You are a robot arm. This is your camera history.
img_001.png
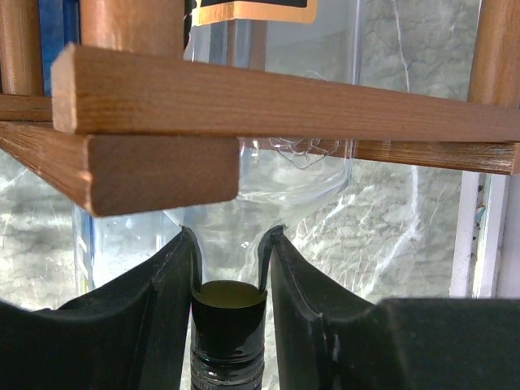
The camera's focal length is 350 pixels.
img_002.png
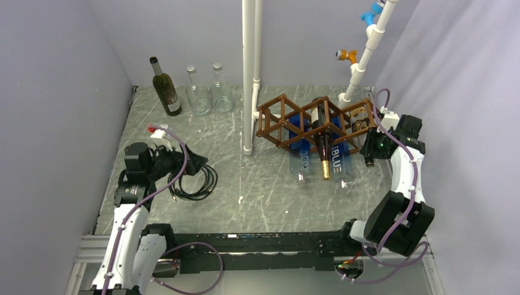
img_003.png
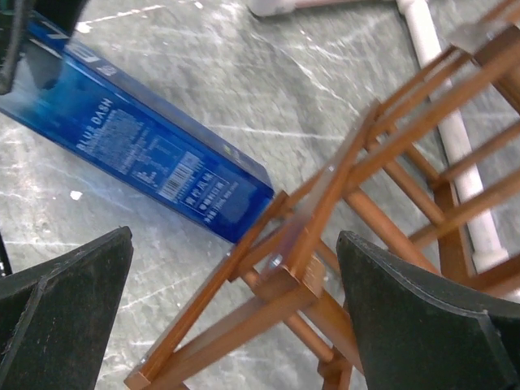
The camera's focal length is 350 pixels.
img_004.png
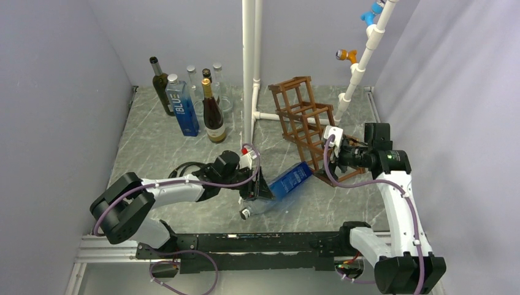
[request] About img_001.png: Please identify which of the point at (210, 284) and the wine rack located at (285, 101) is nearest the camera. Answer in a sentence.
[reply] Between the point at (210, 284) and the wine rack located at (285, 101), the one that comes first in depth is the wine rack located at (285, 101).
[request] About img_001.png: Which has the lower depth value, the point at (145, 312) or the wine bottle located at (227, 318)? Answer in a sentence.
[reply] Looking at the point at (145, 312) and the wine bottle located at (227, 318), what sits nearer the lens is the point at (145, 312).
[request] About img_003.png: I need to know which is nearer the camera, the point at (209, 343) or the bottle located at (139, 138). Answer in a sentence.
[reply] Depth-wise, of the point at (209, 343) and the bottle located at (139, 138), the nearer is the point at (209, 343).
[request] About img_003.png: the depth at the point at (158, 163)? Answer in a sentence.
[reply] Judging by eye, the point at (158, 163) is 253 mm from the camera.
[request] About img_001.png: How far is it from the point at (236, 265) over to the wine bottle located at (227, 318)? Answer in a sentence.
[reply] The estimated distance from the wine bottle located at (227, 318) to the point at (236, 265) is 20 mm.
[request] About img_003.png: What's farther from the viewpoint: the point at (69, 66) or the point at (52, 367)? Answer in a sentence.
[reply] Comparing the point at (69, 66) with the point at (52, 367), the object at greater depth is the point at (69, 66).
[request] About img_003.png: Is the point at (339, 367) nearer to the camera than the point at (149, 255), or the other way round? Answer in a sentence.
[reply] The nearer to the camera, of the point at (149, 255) and the point at (339, 367), is the point at (339, 367).
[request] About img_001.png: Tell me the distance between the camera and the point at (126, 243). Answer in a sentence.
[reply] The distance from the camera to the point at (126, 243) comes out to 296 mm.
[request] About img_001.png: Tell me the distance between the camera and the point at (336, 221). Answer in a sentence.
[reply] The distance from the camera to the point at (336, 221) comes out to 274 mm.
